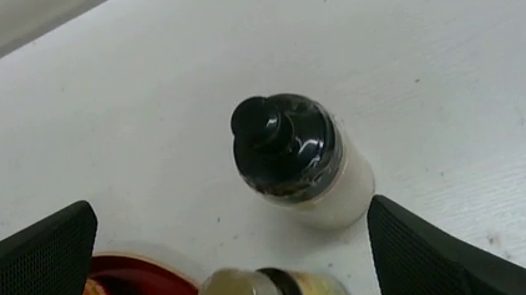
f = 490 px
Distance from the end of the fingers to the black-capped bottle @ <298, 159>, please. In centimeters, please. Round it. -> about 11cm
